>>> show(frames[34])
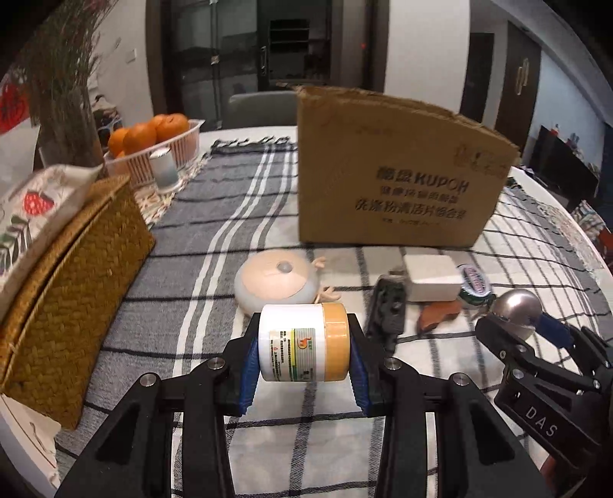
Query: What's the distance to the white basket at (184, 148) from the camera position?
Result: Looks like 15.6 in.
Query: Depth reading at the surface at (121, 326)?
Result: Close to 6.8 in.
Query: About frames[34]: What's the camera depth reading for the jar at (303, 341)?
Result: 3.7 in.
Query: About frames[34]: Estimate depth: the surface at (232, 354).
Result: 3.3 in from the camera.
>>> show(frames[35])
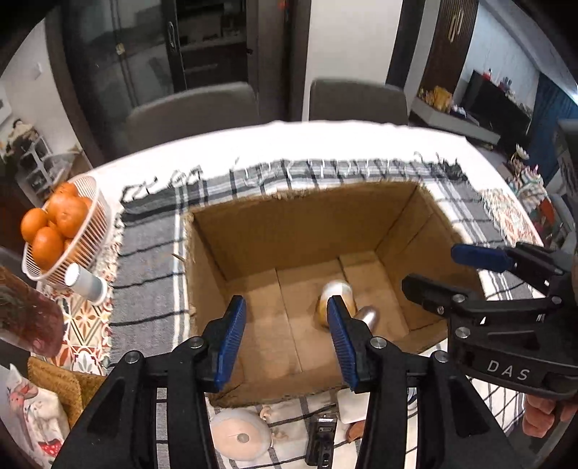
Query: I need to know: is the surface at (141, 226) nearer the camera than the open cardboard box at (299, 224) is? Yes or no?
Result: No.
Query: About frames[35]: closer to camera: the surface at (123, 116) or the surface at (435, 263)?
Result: Closer: the surface at (435, 263)
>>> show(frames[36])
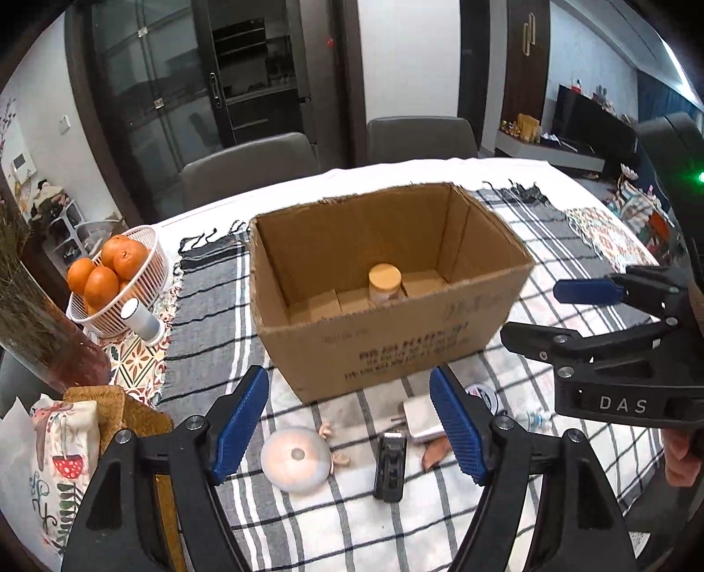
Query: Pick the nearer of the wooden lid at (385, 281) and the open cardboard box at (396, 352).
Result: The nearer one is the open cardboard box.
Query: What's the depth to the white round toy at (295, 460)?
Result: The depth is 8.5 in.
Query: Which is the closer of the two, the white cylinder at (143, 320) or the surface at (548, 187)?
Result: The white cylinder at (143, 320) is closer.
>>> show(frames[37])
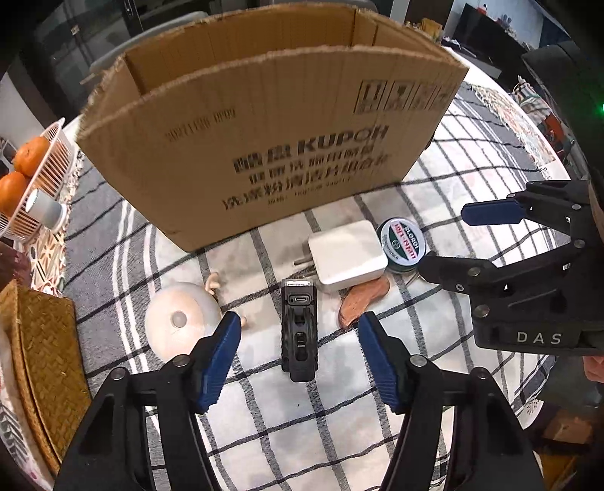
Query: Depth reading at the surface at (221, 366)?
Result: Roughly 3.3 in from the viewpoint.
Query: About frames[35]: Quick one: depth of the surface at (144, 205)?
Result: The camera is 14.3 in from the surface at (144, 205).
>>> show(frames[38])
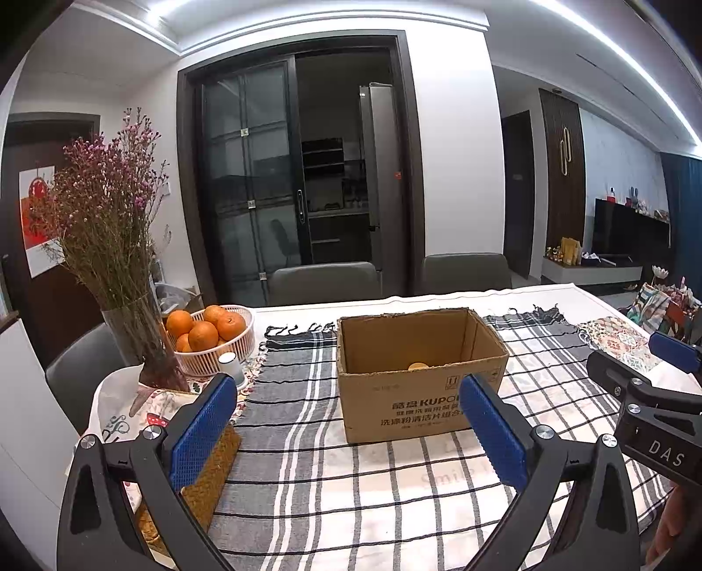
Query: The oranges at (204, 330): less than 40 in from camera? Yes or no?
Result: Yes.
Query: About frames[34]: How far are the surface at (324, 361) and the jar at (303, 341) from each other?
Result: 0.5 in
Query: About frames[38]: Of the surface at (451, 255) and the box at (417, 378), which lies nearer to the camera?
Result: The box at (417, 378) is nearer.
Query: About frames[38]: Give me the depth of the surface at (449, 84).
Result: Roughly 47.6 in from the viewpoint.
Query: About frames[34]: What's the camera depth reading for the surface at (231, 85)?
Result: About 48.3 in.
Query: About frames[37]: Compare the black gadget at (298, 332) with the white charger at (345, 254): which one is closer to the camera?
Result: The black gadget sits closer.
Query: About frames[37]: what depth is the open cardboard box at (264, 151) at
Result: Close to 4.6 in.
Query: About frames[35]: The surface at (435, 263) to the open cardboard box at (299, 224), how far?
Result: I get 6.1 in.
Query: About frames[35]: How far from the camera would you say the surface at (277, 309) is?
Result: Around 10.5 in.
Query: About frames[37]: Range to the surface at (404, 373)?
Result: 2.7 in, roughly.
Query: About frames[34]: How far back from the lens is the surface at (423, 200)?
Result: About 8.0 in from the camera.
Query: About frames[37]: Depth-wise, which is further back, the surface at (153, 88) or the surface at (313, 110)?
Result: That's the surface at (153, 88).
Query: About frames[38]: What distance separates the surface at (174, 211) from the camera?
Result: Depth: 59.7 in.
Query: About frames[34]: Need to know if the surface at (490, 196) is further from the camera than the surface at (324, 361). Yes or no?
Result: Yes.
